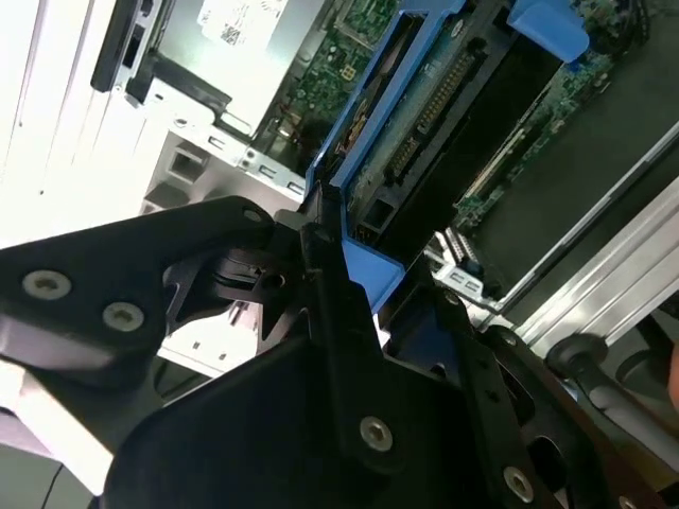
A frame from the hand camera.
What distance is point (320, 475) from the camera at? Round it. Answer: 6cm.
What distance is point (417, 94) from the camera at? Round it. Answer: 13cm.
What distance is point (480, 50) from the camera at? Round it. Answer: 11cm.
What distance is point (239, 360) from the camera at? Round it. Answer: 61cm.
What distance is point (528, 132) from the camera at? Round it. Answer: 42cm.
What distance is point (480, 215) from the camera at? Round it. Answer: 47cm.
